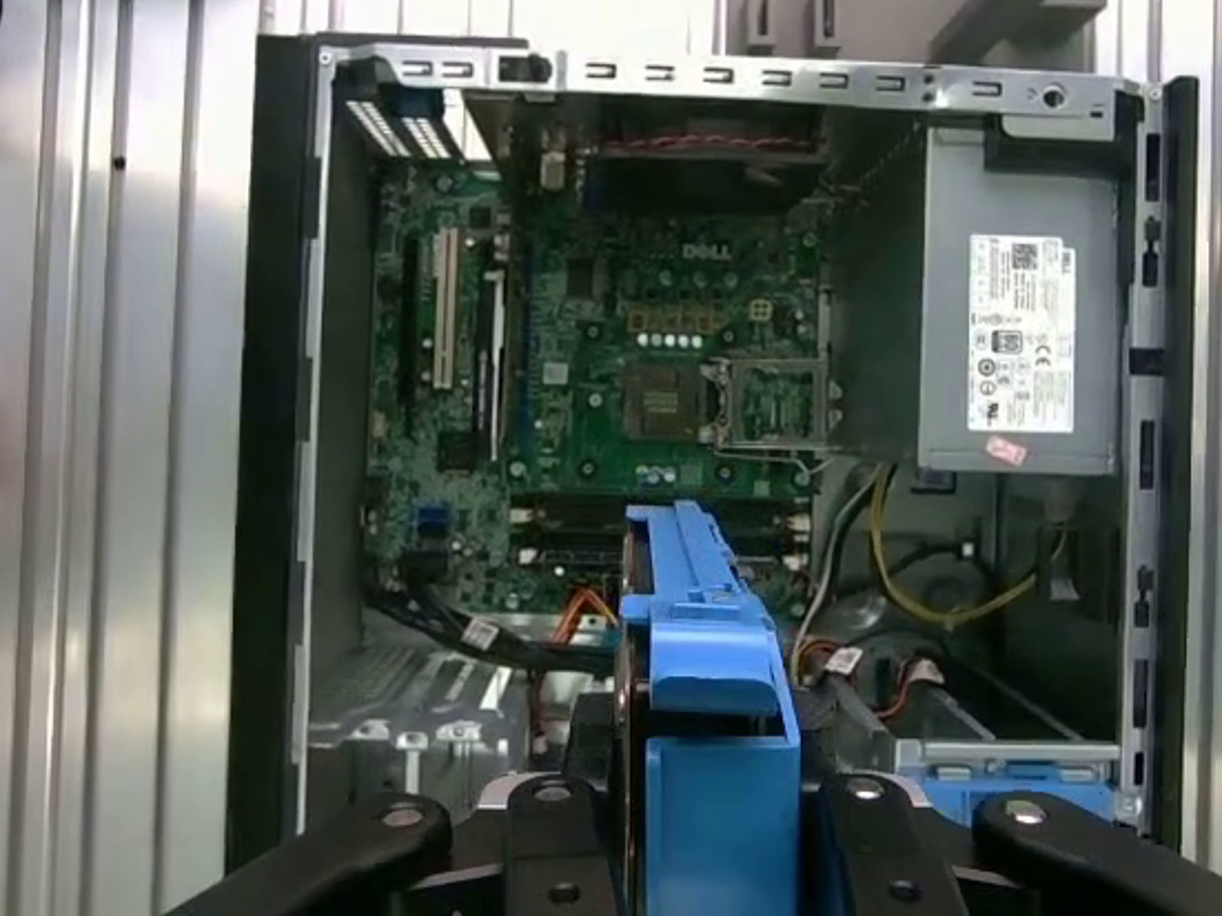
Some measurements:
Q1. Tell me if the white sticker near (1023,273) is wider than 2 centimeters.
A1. yep

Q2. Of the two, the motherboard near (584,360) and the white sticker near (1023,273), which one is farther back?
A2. Given the motherboard near (584,360) and the white sticker near (1023,273), the farther one from the lens is the motherboard.

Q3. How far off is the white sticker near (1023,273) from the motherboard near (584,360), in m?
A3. The vector from the motherboard near (584,360) to the white sticker near (1023,273) has a length of 0.230 meters.

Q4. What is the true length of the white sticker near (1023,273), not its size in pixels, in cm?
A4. From one end to the other, the white sticker near (1023,273) is roughly 7.7 centimeters.

